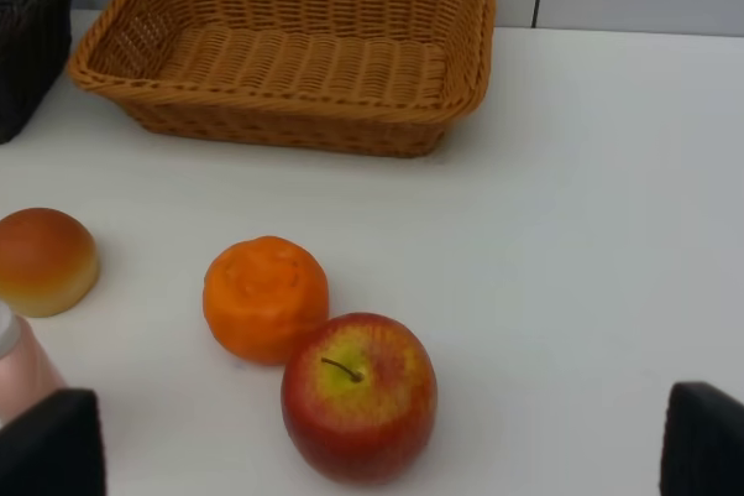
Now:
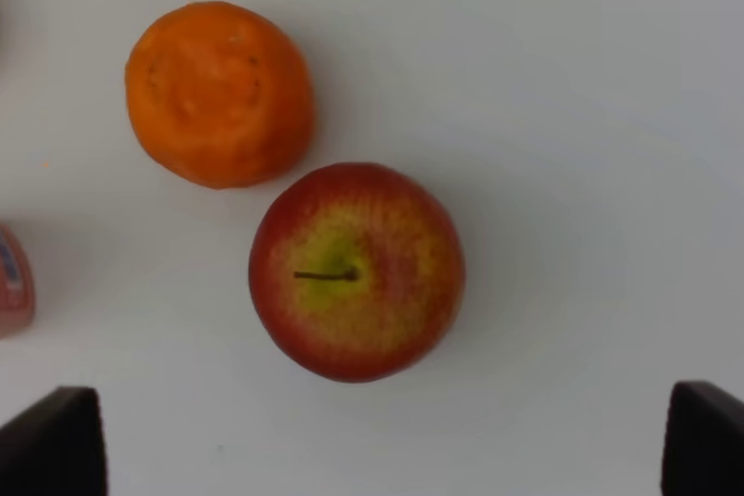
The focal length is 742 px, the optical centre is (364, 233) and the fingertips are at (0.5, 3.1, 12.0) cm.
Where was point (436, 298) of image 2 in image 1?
[418, 389]
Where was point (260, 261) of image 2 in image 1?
[293, 366]
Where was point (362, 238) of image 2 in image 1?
[366, 349]
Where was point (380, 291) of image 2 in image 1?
[378, 382]
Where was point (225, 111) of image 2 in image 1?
[273, 291]
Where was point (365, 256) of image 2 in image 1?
[367, 363]
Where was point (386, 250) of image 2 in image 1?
[383, 355]
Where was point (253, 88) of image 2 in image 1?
[294, 278]
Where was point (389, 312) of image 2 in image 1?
[385, 394]
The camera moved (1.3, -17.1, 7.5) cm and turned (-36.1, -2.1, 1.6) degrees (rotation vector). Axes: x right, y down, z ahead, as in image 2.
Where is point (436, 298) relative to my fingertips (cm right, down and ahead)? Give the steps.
Match in image 1: (418, 389)
Lens distortion: small
Without the rotation = (418, 389) rotated by (36.1, 2.1, -1.6) degrees = (449, -103)
Parallax in y = -103 − 298 = -401 px
Pixels from centre = -103 − 233 = -336 px
Depth = (focal length × move down − pixels from centre × move ahead) ÷ parallax = (742 × (-17.1) − (-336) × 7.5) ÷ (-401) = (-12688.2 − (-2520)) ÷ (-401) = -10168.2 ÷ (-401) = 25.4 cm
Right of the camera = (x − centre x) × depth ÷ focal length = (436 − 364) × 25.4 ÷ 742 = 2.5 cm
Down from the camera = (y − centre y) × depth ÷ focal length = (298 − 233) × 25.4 ÷ 742 = 2.2 cm
Offset = (right, down, depth) − fingertips = (2.5, 2.2, 25.4) − (0.5, 3.1, 12.0) = (2.0, -0.9, 13.4) cm
Is that point where the fingertips would close? no
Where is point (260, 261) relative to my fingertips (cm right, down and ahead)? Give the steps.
Match in image 1: (293, 366)
Lens distortion: small
Without the rotation = (293, 366) rotated by (36.1, 2.1, -1.6) degrees = (313, -126)
Parallax in y = -126 − 261 = -387 px
Pixels from centre = -126 − 233 = -359 px
Depth = (focal length × move down − pixels from centre × move ahead) ÷ parallax = (742 × (-17.1) − (-359) × 7.5) ÷ (-387) = (-12688.2 − (-2692.5)) ÷ (-387) = -9995.7 ÷ (-387) = 25.8 cm
Right of the camera = (x − centre x) × depth ÷ focal length = (260 − 364) × 25.8 ÷ 742 = -3.6 cm
Down from the camera = (y − centre y) × depth ÷ focal length = (261 − 233) × 25.8 ÷ 742 = 1.0 cm
Offset = (right, down, depth) − fingertips = (-3.6, 1.0, 25.8) − (0.5, 3.1, 12.0) = (-4.1, -2.1, 13.8) cm
Is that point where the fingertips would close? no
